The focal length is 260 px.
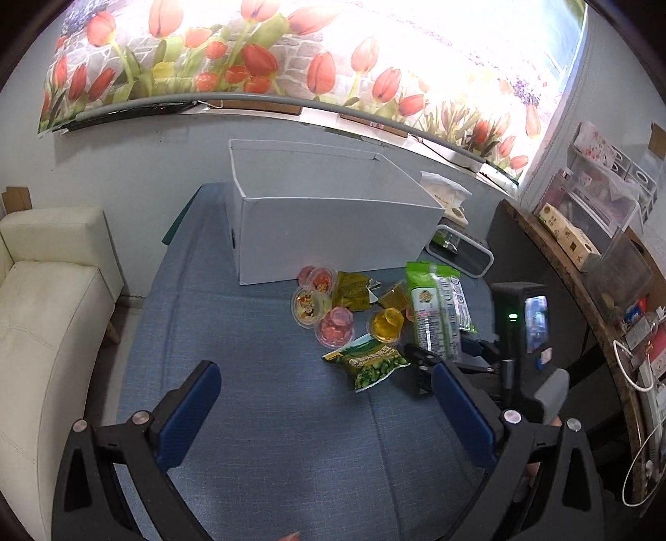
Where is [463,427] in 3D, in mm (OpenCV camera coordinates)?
(50, 51, 74)

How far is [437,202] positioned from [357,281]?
18.2cm

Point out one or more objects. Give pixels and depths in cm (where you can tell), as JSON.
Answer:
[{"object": "blue-clothed table", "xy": [258, 416], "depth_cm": 20.5}, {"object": "seaweed pack", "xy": [435, 308], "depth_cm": 28.1}, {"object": "green pea packet", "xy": [369, 362], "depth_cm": 23.7}, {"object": "white-rimmed tray", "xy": [479, 256], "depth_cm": 42.5}, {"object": "cream sofa", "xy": [46, 300]}, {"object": "white open-topped box", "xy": [333, 233], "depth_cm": 29.4}]

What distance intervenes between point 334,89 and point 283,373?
533 mm

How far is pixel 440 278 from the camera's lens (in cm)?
29.5

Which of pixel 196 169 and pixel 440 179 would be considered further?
pixel 196 169

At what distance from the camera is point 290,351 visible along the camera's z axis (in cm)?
26.0

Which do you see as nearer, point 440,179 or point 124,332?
point 440,179

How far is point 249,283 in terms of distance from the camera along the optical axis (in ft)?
0.992

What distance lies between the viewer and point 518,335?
0.150m

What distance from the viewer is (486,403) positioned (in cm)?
7.1

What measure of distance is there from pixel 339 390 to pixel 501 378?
6.09 inches

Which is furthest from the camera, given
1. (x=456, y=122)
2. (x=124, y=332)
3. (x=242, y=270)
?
(x=124, y=332)

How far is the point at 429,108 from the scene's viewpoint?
0.472 metres

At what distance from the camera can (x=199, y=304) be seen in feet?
0.871

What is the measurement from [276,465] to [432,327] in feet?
0.716

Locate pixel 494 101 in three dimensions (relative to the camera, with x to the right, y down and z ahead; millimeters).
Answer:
(452, -507, 446)

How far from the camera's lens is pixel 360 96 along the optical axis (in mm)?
438
